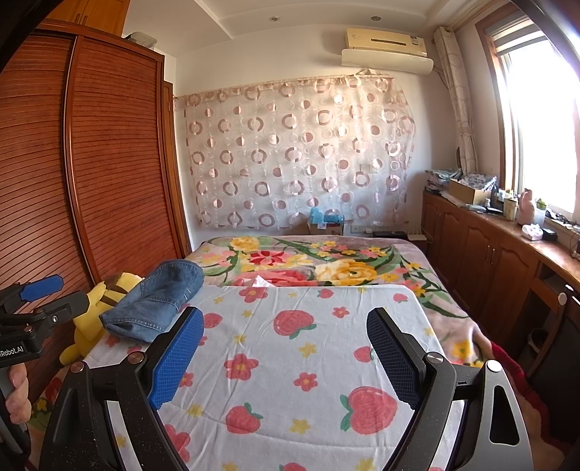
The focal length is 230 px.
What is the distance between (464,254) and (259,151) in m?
1.857

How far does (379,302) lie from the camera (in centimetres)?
44.7

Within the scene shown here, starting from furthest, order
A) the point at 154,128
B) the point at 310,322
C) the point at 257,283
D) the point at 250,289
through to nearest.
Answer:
the point at 154,128
the point at 257,283
the point at 250,289
the point at 310,322

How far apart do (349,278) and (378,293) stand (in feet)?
1.907

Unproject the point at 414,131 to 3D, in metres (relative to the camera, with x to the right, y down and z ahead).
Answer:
(1.124, -0.955, 1.754)

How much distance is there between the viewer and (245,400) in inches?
10.16

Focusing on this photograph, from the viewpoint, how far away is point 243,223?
7.291 feet

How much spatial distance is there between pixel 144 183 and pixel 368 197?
1.757 metres

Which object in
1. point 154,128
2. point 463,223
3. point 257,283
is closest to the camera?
point 257,283

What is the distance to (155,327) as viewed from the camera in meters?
0.360

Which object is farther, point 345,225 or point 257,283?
point 345,225

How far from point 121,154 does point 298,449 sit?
1.259 metres

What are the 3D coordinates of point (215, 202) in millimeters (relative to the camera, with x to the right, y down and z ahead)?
(-715, -327, 2181)

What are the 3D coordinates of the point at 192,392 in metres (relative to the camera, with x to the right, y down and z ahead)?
(-0.142, 0.228, 0.264)

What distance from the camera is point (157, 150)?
1.155 metres

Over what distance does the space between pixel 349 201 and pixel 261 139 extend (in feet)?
3.157

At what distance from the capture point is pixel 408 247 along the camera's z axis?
1340 mm

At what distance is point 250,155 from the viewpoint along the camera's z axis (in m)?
2.009

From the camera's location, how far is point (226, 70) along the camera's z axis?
5.842 feet

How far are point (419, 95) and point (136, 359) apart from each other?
2.438 metres

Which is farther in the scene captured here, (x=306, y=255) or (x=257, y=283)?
(x=306, y=255)

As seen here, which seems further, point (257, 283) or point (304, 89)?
point (304, 89)

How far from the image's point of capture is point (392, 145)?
5.938ft
